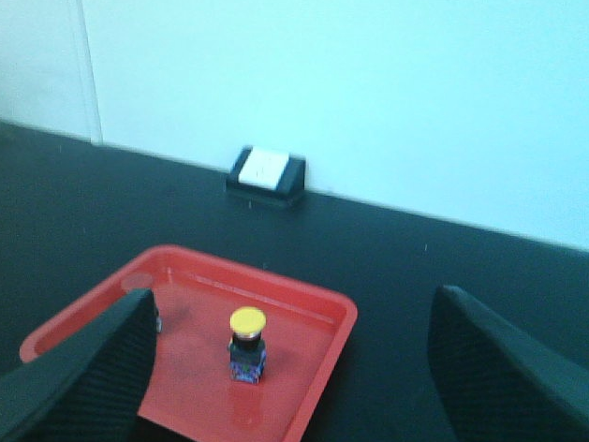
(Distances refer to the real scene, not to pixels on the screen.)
The distance from the spot at pixel <367, 232> to the spot at pixel <300, 316> is 10.9 in.
The distance separating the spot at pixel <383, 228> and the spot at pixel <488, 52> is roughly 13.6 in.
The real-world distance between the spot at pixel <570, 323> and the spot at pixel <185, 99> is approximately 33.4 in.
In camera coordinates, the spot at pixel <300, 316> has a depth of 24.8 in.
Between the spot at pixel <570, 323> and the spot at pixel <488, 52>, the one that lies farther from the camera is the spot at pixel <488, 52>.
